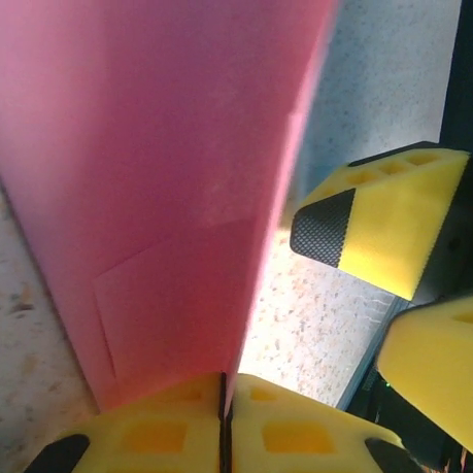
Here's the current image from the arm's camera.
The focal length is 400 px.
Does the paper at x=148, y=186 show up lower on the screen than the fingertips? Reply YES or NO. NO
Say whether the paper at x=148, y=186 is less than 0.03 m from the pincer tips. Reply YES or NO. NO
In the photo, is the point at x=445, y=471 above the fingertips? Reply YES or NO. NO
